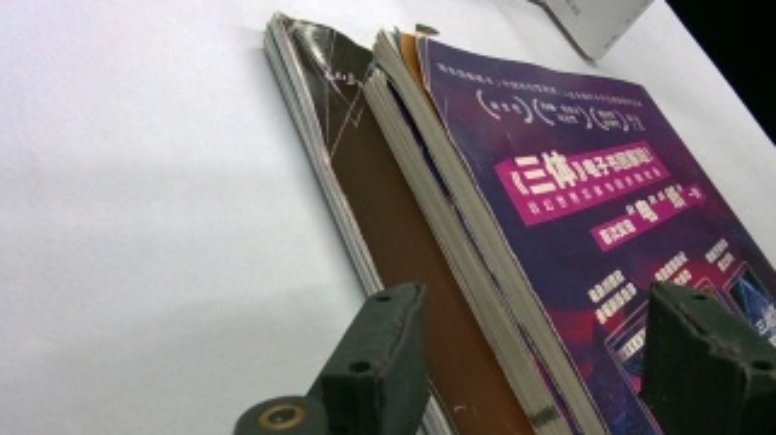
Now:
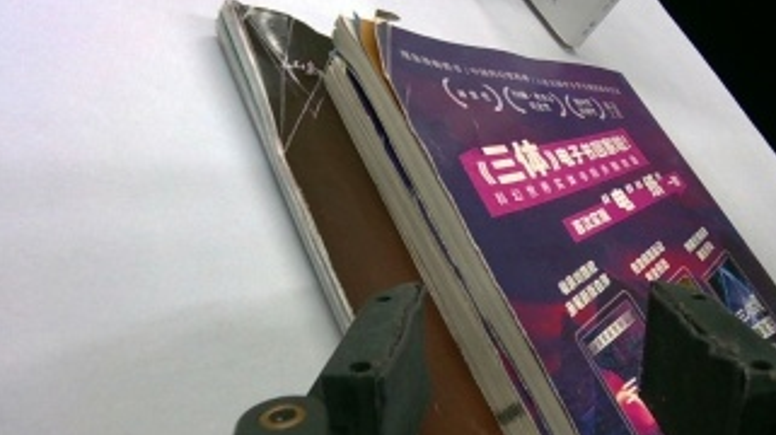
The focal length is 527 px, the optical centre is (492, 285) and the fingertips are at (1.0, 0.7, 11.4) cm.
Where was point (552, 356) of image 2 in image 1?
[585, 362]
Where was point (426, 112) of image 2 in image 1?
[463, 123]
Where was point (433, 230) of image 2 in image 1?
[470, 238]
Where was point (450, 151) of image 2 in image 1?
[486, 161]
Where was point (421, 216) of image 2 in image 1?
[459, 224]
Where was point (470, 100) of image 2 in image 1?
[502, 112]
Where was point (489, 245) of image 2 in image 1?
[524, 253]
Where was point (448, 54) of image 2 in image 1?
[480, 66]
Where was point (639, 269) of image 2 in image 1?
[663, 279]
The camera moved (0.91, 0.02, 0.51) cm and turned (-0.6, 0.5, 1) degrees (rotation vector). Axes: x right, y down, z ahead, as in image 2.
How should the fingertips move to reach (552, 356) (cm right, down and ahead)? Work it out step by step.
Same point in image 1: (585, 362)
Lens distortion: small
With the camera's turn undone = (585, 362) rotated by (0.6, -0.5, -1) degrees = (581, 355)
Shift in x = 581 - 552 = 29 px
Pixels from centre = 581 - 492 = 89 px
Depth = (focal length * move right - pixels from centre * move ahead) / shift = (527 * 0.91 - 89 * 0.51) / 29 = (479.57 - 45.39) / 29 = 434.18 / 29 = 15.0 cm
Right of the camera = (x - centre x) * depth / focal length = (552 - 492) * 15.0 / 527 = 1.7 cm
Down from the camera = (y - centre y) * depth / focal length = (356 - 285) * 15.0 / 527 = 2.0 cm
From the fingertips = (right, down, depth) - fingertips = (1.7, 2.0, 15.0) - (1.0, 0.7, 11.4) = (0.7, 1.3, 3.6) cm
Would closing now pinch that exact spot? no
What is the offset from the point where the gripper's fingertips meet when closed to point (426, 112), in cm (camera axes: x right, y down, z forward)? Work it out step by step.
Same point in image 1: (463, 123)
Lens distortion: small
With the camera's turn undone = (463, 123) rotated by (0.6, -0.5, -1) degrees = (455, 117)
Shift in x = 455 - 426 = 29 px
Pixels from centre = 455 - 492 = -37 px
Depth = (focal length * move right - pixels from centre * move ahead) / shift = (527 * 0.91 - (-37) * 0.51) / 29 = (479.57 - (-18.87)) / 29 = 498.44 / 29 = 17.2 cm
Right of the camera = (x - centre x) * depth / focal length = (426 - 492) * 17.2 / 527 = -2.2 cm
Down from the camera = (y - centre y) * depth / focal length = (112 - 285) * 17.2 / 527 = -5.6 cm
From the fingertips = (right, down, depth) - fingertips = (-2.2, -5.6, 17.2) - (1.0, 0.7, 11.4) = (-3.2, -6.3, 5.8) cm
Would closing now pinch that exact spot? no
